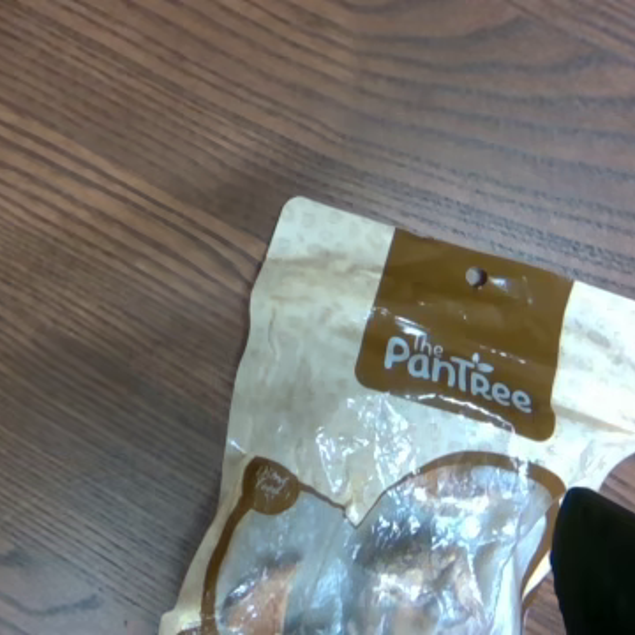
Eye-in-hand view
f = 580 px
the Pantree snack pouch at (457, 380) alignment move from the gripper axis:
right 7.6 cm, then down 3.4 cm
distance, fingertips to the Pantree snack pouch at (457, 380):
13.0 cm
